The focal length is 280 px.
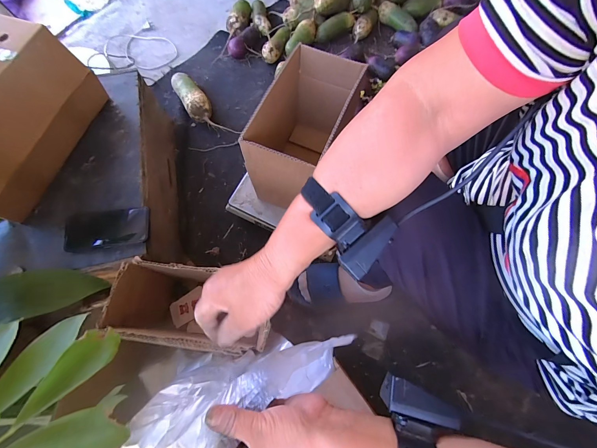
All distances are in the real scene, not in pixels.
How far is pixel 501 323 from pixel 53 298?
2.274 ft

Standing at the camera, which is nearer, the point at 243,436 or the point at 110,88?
the point at 243,436

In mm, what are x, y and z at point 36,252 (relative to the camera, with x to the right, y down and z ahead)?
(-522, 56, 567)

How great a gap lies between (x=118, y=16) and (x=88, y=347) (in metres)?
1.237

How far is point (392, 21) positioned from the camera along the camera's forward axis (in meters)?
0.951

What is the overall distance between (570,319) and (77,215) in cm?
76.3

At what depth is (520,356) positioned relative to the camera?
34.7cm

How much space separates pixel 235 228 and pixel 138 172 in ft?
0.923

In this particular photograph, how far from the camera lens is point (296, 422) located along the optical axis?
0.883 feet

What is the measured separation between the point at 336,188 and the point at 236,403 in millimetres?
244

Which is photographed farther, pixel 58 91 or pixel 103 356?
pixel 58 91

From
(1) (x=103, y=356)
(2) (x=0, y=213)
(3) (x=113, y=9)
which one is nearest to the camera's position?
(1) (x=103, y=356)

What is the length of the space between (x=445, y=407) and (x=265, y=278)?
0.705 feet

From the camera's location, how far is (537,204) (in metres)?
0.252

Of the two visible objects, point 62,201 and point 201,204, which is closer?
point 62,201

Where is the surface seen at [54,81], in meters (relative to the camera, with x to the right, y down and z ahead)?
(-0.483, -0.283, 0.550)

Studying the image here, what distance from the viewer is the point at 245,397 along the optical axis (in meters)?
0.305

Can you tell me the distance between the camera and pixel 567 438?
0.592 meters

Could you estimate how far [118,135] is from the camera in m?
0.652

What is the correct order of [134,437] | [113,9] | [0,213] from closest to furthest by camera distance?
1. [134,437]
2. [0,213]
3. [113,9]

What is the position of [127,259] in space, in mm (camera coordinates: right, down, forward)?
(-342, 69, 569)

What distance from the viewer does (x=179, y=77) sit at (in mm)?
871

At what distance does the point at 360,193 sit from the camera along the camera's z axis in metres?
0.269
